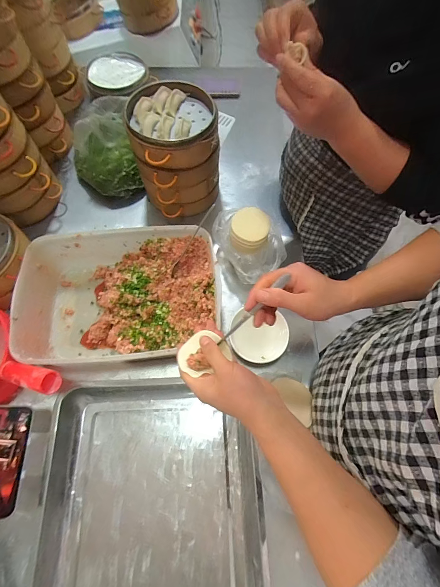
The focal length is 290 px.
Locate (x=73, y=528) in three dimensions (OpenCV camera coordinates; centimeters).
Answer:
(-23.3, 37.5, 46.1)

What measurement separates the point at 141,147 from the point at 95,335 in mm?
364

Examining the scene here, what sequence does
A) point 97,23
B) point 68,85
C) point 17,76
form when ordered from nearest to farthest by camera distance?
point 17,76 → point 68,85 → point 97,23

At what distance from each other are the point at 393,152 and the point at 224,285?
0.37m

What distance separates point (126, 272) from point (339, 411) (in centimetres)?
46.3

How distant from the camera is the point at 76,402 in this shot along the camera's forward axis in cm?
52.3

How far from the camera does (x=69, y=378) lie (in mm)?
548

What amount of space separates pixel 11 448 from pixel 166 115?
2.017 ft

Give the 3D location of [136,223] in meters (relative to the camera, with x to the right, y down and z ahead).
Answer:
(-0.200, -0.168, 0.696)

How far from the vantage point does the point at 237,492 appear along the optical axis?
0.49m

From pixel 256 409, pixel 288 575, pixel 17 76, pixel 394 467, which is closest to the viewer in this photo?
pixel 394 467

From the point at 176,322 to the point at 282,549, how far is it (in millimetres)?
412

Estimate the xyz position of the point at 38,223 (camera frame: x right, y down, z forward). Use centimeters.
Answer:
(-42.4, -16.5, 67.7)

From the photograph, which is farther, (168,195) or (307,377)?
(307,377)

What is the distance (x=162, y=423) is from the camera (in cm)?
53.3

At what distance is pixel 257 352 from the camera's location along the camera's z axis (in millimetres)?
562

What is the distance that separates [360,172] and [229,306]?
1.114 feet

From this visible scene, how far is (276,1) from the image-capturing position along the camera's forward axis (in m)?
1.77

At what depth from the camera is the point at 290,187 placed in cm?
63.8

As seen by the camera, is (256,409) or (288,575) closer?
(256,409)

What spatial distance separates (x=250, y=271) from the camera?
0.58 meters

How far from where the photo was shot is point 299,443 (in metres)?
0.32

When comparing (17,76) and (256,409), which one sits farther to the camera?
(17,76)
